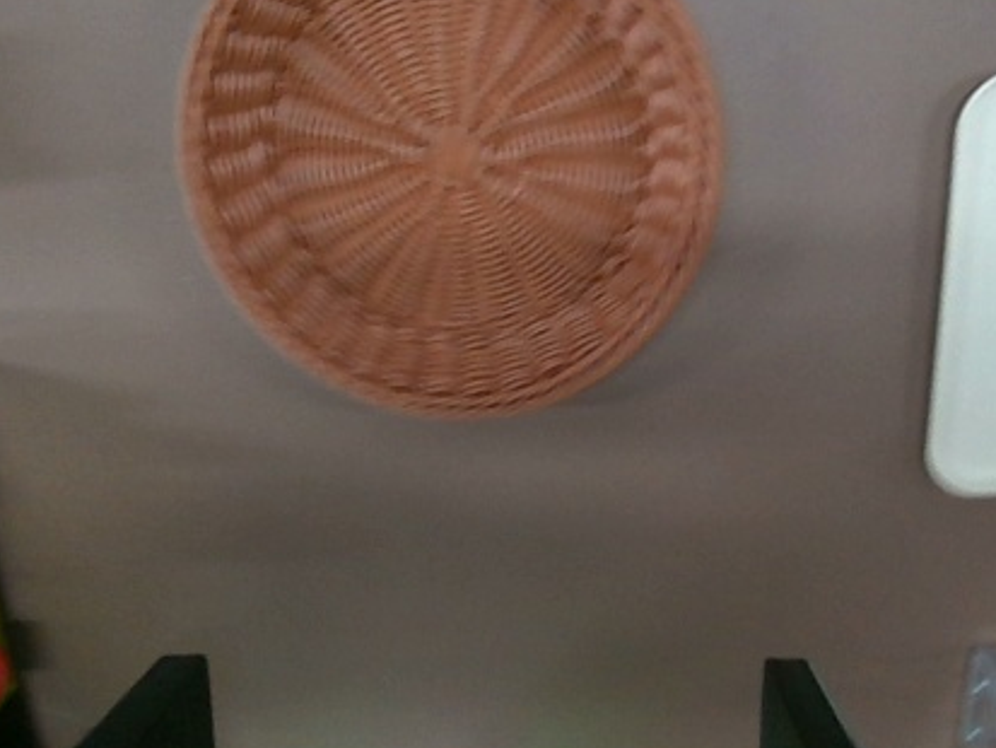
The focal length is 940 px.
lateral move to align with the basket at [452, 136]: left: 50 mm
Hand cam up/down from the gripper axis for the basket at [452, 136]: up
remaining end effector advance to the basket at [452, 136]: 403 mm
